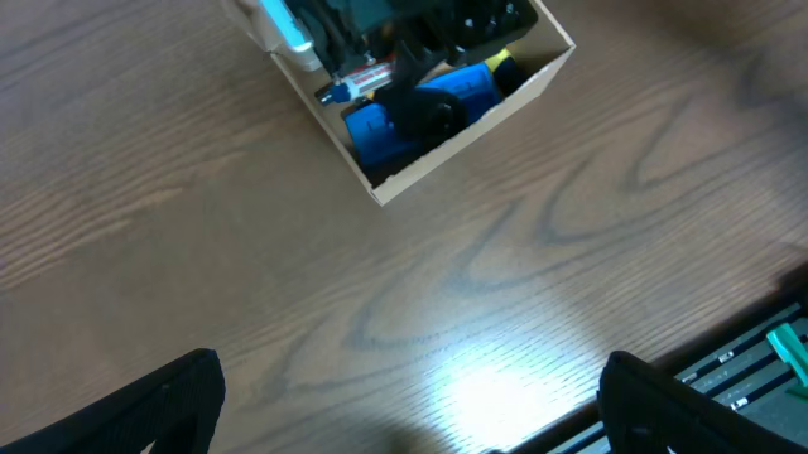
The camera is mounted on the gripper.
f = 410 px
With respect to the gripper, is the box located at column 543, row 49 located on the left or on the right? The answer is right.
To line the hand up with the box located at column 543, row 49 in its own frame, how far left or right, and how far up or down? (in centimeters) Move the gripper 11.3 cm right and 5.6 cm up.
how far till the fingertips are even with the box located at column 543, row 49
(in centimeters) 29.6 cm or so.
